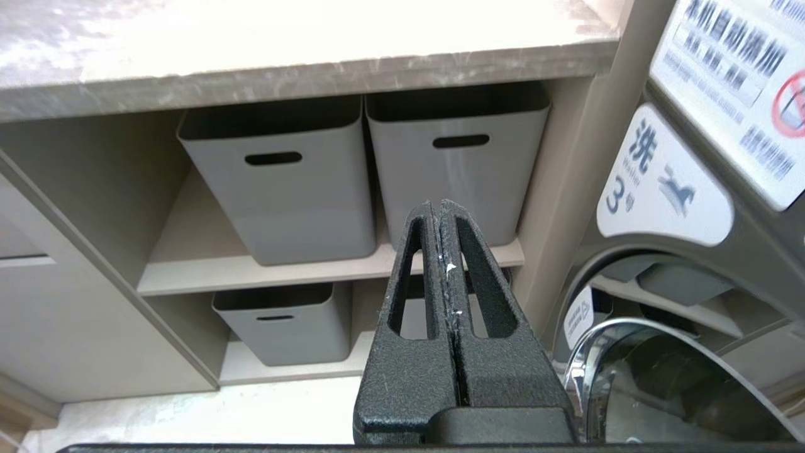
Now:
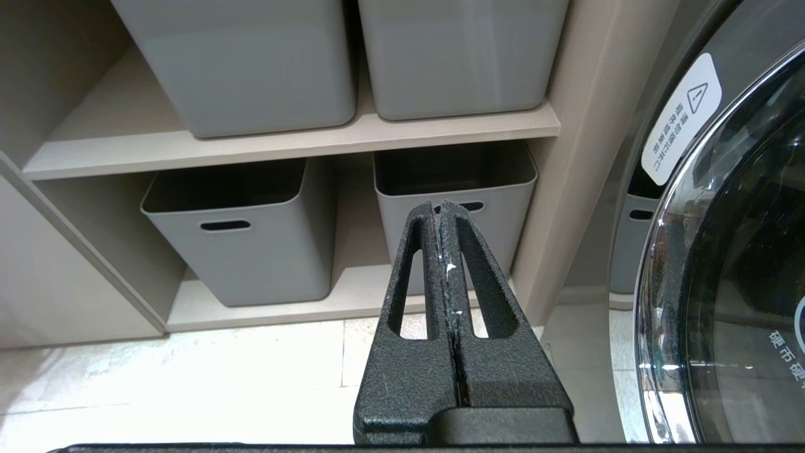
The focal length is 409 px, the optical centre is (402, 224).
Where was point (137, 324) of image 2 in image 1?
[196, 381]
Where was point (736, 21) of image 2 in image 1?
[601, 277]
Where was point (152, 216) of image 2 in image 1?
[221, 313]
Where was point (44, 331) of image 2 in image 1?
[124, 387]
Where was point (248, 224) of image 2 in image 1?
[292, 317]
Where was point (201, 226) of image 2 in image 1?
[257, 319]
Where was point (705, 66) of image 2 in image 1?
[589, 291]
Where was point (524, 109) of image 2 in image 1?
[499, 244]
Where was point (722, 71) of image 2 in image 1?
[595, 302]
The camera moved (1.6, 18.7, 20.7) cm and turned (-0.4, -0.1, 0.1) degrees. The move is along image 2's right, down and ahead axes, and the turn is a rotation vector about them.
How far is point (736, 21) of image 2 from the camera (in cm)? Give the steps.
Match in image 1: (601, 277)
Lens distortion: small
With the camera's turn undone = (601, 277) rotated by (0.4, 0.1, -0.1) degrees = (602, 274)
Shift in y = 274 − 21 = 253 px
Pixels from centre = 274 − 224 = 50 px
Depth = (focal length × move down − pixels from centre × move ahead) / shift = (409 × 18.7 − 50 × 20.7) / 253 = (7648.3 − 1035) / 253 = 6613.3 / 253 = 26.1 cm
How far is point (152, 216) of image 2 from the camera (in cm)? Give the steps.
Match in image 1: (221, 313)
Lens distortion: small
With the camera's turn undone = (221, 313) rotated by (0.4, 0.1, -0.1) degrees = (222, 310)
Shift in y = 310 − 216 = 94 px
Pixels from centre = 310 − 224 = 86 px
Depth = (focal length × move down − pixels from centre × move ahead) / shift = (409 × 18.7 − 86 × 20.7) / 94 = (7648.3 − 1780.2) / 94 = 5868.1 / 94 = 62.4 cm
